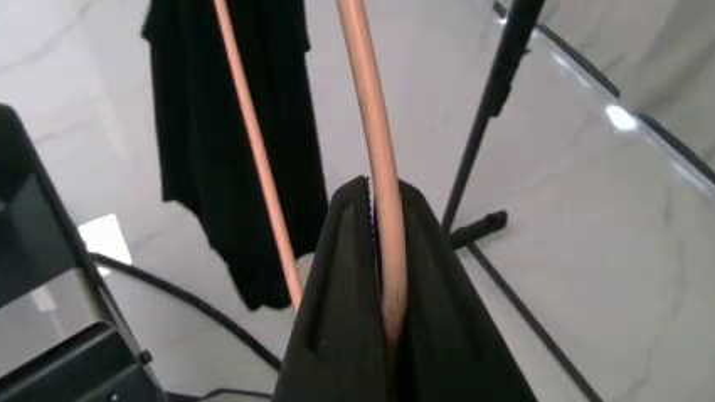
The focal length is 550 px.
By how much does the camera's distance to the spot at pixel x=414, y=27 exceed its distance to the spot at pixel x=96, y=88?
0.30 m.
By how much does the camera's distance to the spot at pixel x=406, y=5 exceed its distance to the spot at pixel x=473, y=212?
0.50 m.
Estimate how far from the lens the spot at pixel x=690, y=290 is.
1.37 m.
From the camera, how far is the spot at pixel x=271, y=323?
1.21 m.
